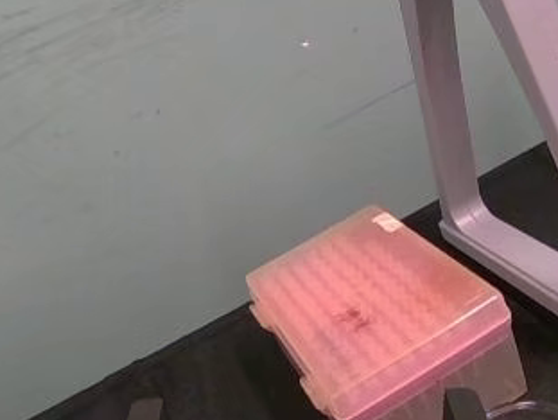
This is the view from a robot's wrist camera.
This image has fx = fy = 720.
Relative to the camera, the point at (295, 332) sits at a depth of 0.310 m.
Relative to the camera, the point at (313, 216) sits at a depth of 0.761 m.
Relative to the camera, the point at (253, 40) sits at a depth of 0.680 m.
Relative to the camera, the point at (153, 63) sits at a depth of 0.659 m.
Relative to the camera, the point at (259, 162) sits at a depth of 0.726 m.
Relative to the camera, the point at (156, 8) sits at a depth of 0.641 m.
